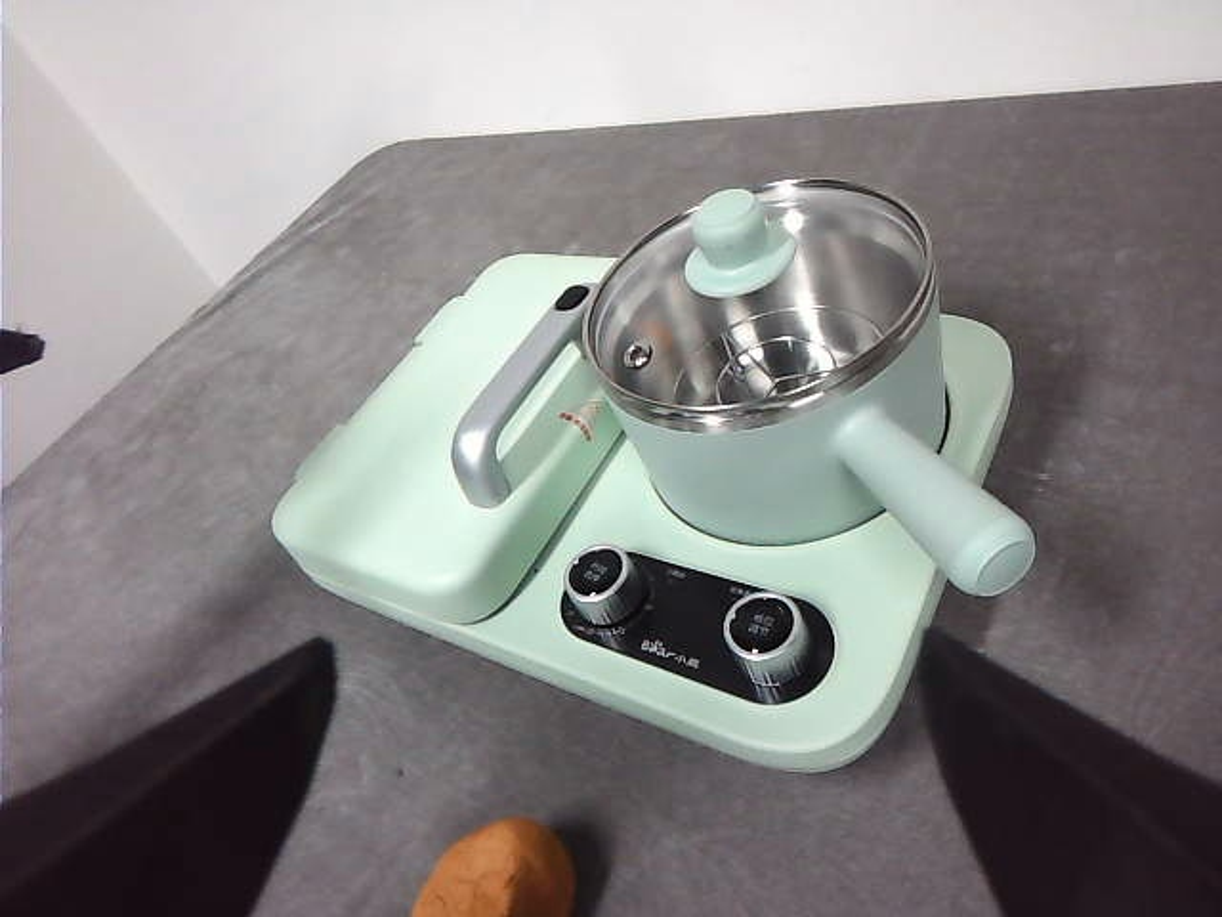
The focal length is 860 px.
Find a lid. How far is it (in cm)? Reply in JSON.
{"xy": [774, 297], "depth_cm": 38.4}
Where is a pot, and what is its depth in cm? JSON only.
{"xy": [760, 339], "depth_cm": 38.9}
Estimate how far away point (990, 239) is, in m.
0.575
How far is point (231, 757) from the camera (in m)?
0.096
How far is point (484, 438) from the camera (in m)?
0.424
